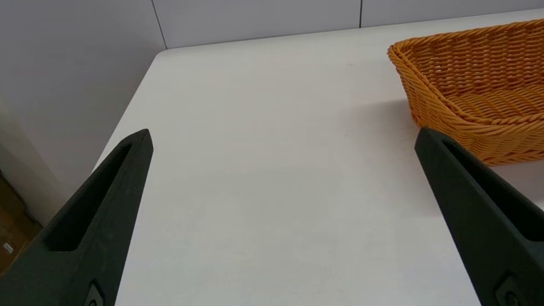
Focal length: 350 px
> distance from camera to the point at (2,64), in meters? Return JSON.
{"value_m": 0.687}
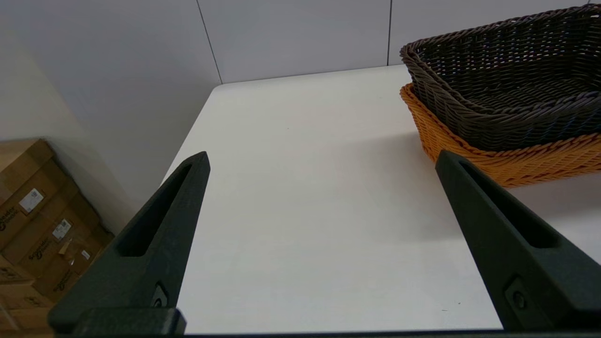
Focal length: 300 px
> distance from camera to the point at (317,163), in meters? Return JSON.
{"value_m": 0.459}
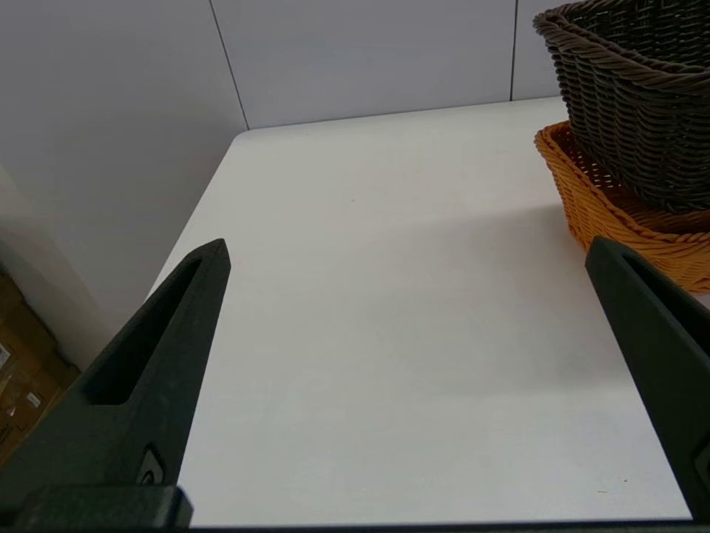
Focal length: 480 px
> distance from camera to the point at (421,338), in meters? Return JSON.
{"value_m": 0.378}
